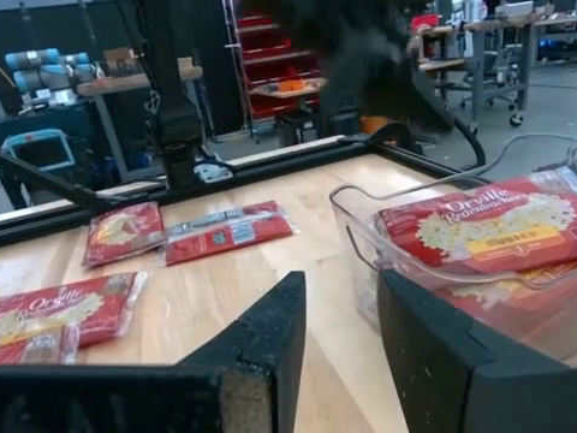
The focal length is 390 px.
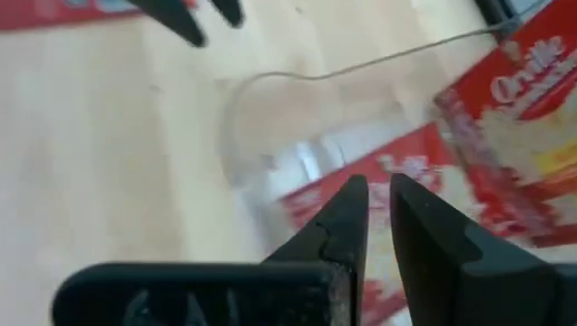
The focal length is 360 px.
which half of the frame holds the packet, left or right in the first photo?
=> left
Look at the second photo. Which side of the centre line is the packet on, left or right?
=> right
